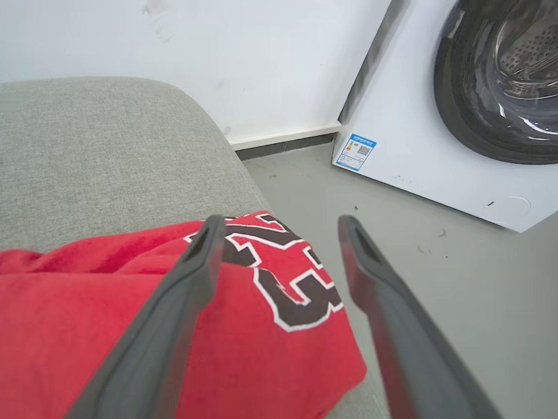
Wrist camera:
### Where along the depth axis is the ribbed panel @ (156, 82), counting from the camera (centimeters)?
I can't tell, because I don't see any ribbed panel.

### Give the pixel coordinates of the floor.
(487, 303)

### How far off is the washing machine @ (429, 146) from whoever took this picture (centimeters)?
Approximately 75.7cm.

